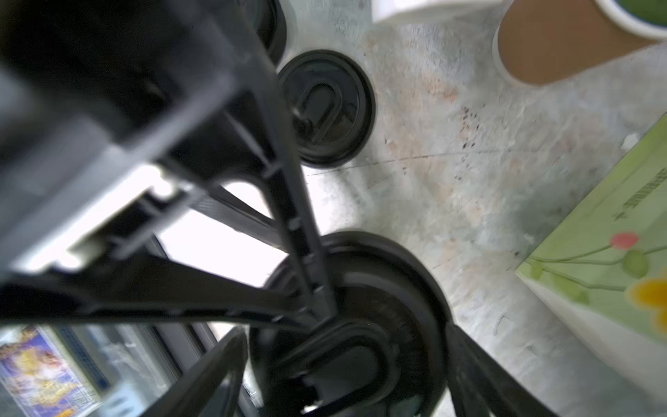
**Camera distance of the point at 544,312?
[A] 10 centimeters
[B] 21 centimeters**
B

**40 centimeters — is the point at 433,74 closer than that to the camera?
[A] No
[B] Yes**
B

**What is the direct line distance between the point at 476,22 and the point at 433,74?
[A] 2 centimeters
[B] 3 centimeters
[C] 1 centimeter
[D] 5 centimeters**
D

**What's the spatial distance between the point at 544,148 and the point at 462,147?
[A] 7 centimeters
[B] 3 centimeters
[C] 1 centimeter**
A

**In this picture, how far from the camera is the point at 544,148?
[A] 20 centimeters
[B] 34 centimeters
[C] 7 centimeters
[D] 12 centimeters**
A

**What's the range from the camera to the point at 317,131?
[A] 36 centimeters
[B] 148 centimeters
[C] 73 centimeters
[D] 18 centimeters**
D

